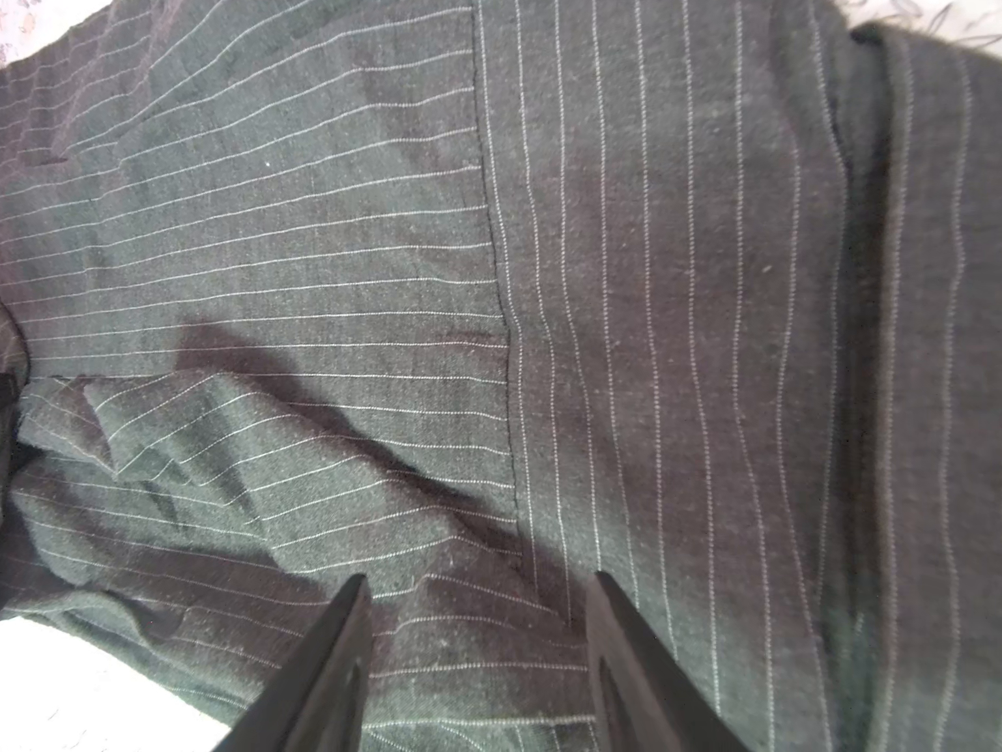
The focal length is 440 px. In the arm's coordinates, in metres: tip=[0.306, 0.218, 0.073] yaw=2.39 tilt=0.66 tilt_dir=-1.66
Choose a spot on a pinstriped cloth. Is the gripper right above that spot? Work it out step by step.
Pinstriped cloth: pixel (475, 286)
Spot straight below the gripper: (548, 518)
Error right in the picture ≈ -0.026 m
Error up in the picture ≈ 0.074 m
Picture right, in the arm's axes = (cos(yaw), sin(yaw)) = (cos(2.39), sin(2.39)) = (-0.731, 0.683)
Picture up, in the arm's axes = (-sin(yaw), cos(yaw)) = (-0.683, -0.731)
Move = error right × picture right + error up × picture up = -0.026 × (-0.731, 0.683) + 0.074 × (-0.683, -0.731) = (-0.032, -0.072) m
New position = tip + move = (0.306, 0.218) + (-0.032, -0.072) = (0.274, 0.146) m
Distance to move = √((-0.032)² + (-0.072)²) = 0.079 m
Lined up (within 0.02 m)? 0.079 ≥ 0.02, so no
